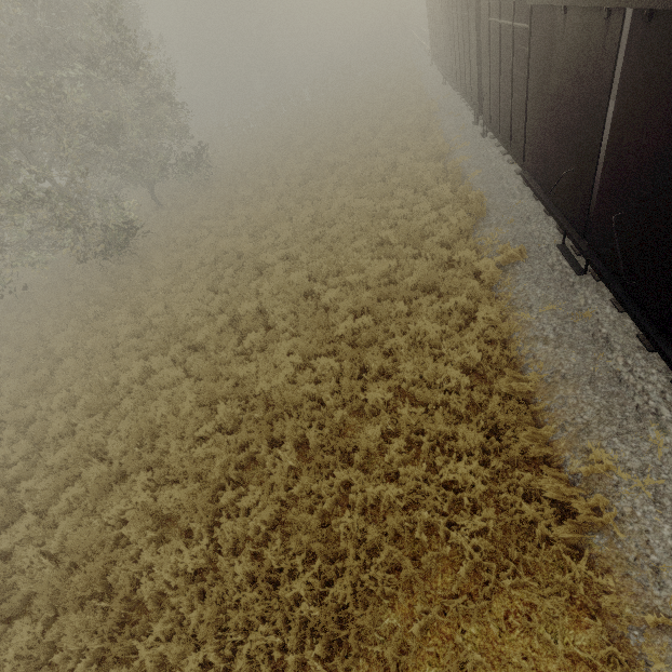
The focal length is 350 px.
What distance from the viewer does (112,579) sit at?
6.31 meters

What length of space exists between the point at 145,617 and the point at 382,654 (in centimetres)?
412

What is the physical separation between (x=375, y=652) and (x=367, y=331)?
5.93 metres

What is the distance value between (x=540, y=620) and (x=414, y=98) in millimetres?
30056

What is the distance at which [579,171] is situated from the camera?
6.26 metres

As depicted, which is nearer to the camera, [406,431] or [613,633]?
[613,633]

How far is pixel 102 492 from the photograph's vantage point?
7769mm

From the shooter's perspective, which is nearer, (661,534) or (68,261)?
(661,534)

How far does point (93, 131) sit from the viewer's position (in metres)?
16.7

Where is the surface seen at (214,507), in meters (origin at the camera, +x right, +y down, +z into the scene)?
(-2.39, 3.37, 6.78)

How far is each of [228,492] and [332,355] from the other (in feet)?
12.6

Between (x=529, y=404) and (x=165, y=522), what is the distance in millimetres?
7675

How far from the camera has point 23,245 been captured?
18.1 meters

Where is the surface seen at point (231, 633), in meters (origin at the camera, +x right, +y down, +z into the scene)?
(-1.48, 4.23, 4.87)

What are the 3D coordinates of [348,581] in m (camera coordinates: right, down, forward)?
(0.18, 3.55, 4.95)

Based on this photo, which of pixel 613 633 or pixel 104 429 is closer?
pixel 613 633

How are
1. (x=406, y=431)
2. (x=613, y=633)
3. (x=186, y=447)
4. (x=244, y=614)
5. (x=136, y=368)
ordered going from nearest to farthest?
(x=613, y=633), (x=244, y=614), (x=406, y=431), (x=186, y=447), (x=136, y=368)

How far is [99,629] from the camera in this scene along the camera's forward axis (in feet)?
18.5

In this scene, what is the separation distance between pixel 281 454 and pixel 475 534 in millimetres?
3860

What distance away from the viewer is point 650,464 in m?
4.86

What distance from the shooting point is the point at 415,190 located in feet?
47.6

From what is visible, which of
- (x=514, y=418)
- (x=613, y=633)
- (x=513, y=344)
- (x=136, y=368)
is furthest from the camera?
(x=136, y=368)
